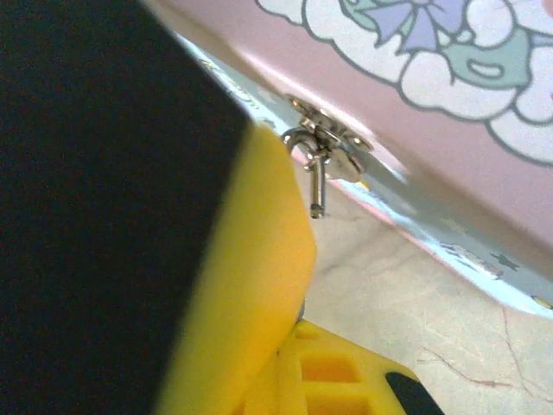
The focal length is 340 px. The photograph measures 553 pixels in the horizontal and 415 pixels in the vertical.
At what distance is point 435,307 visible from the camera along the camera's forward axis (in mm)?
121

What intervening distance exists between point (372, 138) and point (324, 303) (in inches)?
3.19

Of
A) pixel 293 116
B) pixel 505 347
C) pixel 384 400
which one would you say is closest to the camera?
pixel 384 400

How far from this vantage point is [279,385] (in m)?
0.061

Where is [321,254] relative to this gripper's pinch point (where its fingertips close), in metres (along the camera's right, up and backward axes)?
(0.017, 0.017, -0.038)

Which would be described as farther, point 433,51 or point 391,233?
point 391,233

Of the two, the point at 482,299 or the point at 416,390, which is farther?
the point at 482,299

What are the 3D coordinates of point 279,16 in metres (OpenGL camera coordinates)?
(0.001, 0.037, -0.065)

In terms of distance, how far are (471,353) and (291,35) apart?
0.118 meters

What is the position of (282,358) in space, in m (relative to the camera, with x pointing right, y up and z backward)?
(0.002, -0.031, -0.069)

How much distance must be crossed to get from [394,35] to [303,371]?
0.068 meters

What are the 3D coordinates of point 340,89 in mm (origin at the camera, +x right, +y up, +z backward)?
(13, 22, -62)

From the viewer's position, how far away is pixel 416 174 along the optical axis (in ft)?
0.212

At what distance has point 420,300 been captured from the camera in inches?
4.81

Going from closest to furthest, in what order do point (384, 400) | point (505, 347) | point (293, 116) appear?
point (384, 400), point (293, 116), point (505, 347)

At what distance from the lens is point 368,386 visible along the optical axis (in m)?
0.059

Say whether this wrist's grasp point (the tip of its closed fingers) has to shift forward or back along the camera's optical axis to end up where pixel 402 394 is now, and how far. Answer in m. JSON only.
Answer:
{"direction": "back", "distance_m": 0.036}

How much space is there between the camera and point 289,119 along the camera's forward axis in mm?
89

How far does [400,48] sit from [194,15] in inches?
1.63

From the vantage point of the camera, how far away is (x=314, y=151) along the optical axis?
89 mm

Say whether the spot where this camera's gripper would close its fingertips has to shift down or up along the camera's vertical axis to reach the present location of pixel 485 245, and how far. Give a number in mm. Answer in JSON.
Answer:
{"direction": "up", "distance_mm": 27}

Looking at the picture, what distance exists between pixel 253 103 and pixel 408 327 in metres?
0.094

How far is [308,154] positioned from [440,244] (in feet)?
0.161

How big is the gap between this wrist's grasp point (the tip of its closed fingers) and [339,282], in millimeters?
43

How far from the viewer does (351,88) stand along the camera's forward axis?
62 millimetres

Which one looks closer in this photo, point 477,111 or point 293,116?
point 477,111

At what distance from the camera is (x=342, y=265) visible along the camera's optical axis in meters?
0.129
